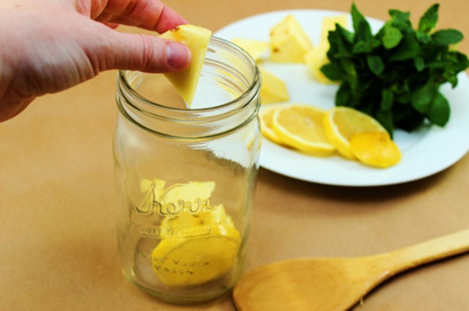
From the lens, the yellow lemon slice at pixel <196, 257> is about 60.4 cm away.
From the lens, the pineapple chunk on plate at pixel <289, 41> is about 83.4 cm away.
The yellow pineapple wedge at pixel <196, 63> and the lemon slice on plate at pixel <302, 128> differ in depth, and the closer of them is the yellow pineapple wedge.
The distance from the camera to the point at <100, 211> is 68.8 cm.
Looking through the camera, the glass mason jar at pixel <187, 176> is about 61.2 cm away.
